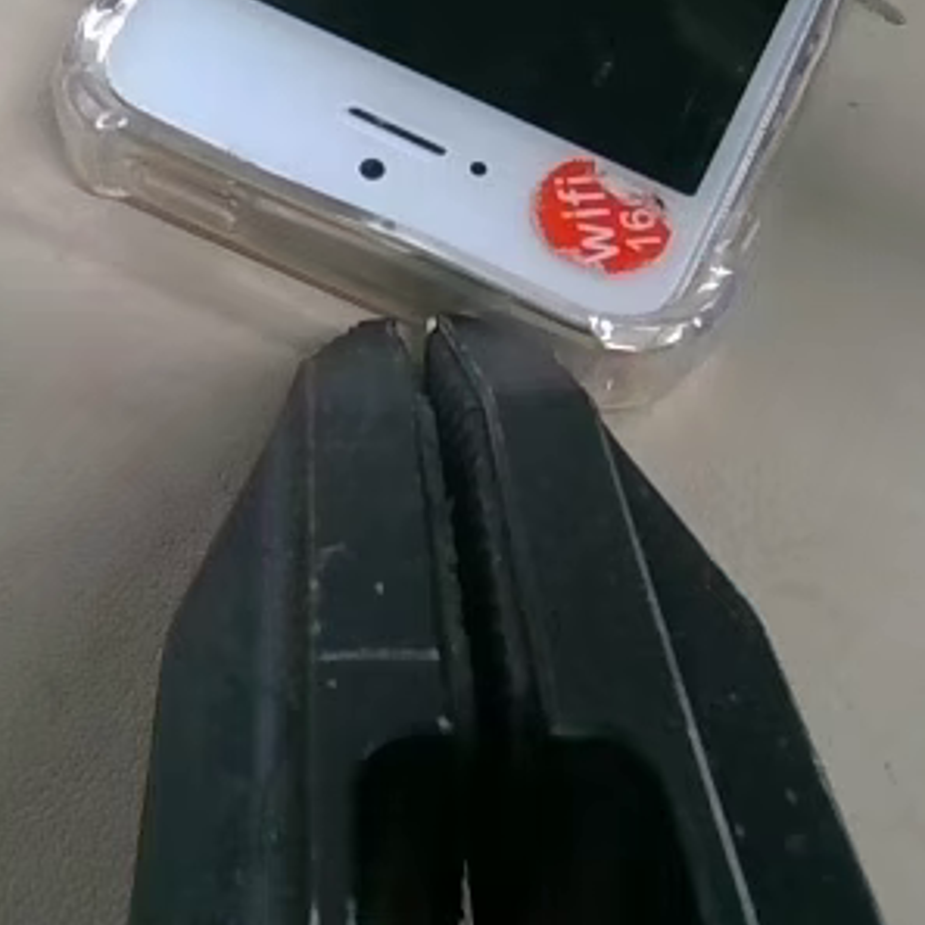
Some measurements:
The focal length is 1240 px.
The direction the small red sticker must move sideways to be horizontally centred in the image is left.
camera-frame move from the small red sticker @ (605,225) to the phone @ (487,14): 0.008 m left, 0.020 m up and 0.010 m forward
